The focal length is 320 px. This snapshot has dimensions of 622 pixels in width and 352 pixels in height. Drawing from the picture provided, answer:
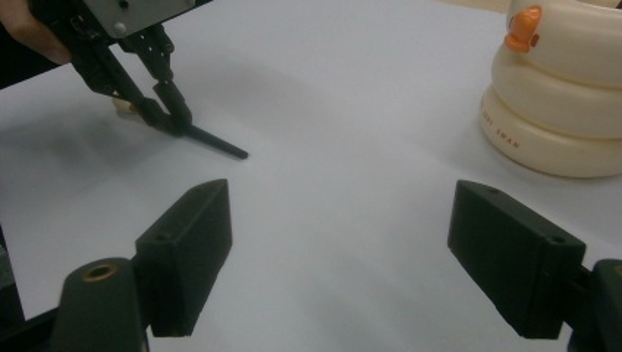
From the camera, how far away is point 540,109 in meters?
0.178

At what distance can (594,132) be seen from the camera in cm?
16.8

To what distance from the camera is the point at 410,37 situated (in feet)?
1.150

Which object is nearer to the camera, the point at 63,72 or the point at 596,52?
the point at 596,52

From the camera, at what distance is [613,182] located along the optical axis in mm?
195

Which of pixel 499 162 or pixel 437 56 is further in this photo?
pixel 437 56

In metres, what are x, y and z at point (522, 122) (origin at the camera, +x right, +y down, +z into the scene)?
(0.129, -0.033, 0.193)

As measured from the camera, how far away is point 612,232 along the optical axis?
174mm

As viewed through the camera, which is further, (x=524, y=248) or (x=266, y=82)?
(x=266, y=82)

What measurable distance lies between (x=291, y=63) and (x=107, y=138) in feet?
0.639

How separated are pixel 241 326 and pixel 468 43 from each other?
335 mm

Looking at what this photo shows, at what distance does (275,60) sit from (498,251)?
0.322 metres

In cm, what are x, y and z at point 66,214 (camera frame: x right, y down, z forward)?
(-18.2, 2.9, 23.7)

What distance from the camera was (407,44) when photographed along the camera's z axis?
0.342 meters

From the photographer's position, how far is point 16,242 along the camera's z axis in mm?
225

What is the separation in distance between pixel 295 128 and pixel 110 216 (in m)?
0.155

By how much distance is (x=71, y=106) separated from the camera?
33.9 centimetres
